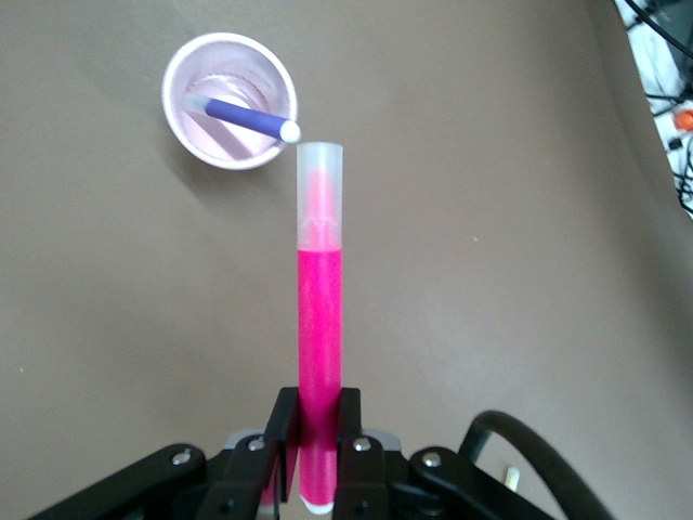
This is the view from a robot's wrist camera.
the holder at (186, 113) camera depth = 366 mm
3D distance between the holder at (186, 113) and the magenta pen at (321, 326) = 301 mm
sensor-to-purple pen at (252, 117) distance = 307 mm
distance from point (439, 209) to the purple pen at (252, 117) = 243 mm
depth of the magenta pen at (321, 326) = 144 mm
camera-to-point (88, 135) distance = 351 mm
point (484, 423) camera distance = 128 mm
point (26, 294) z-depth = 357 mm
